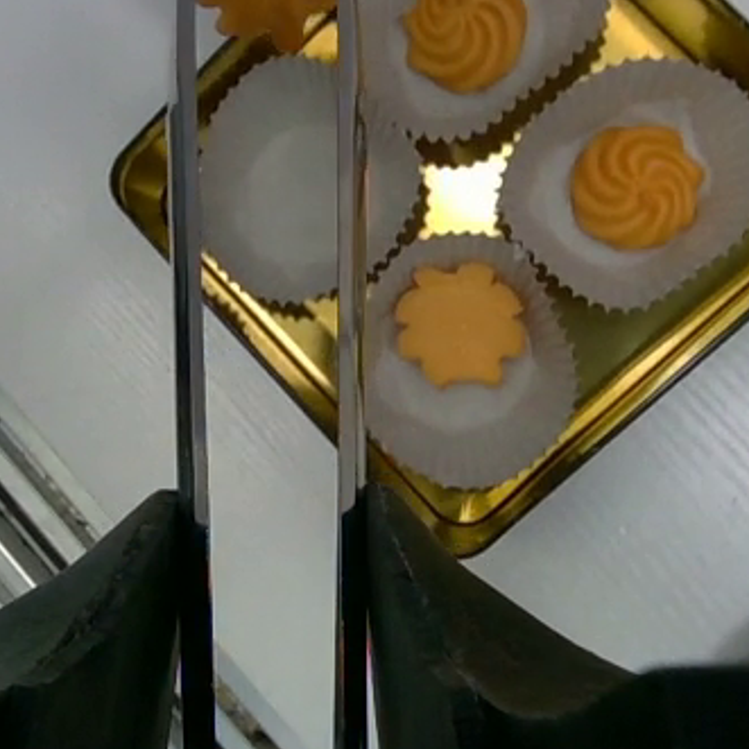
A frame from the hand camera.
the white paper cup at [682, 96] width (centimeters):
8
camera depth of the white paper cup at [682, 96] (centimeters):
28
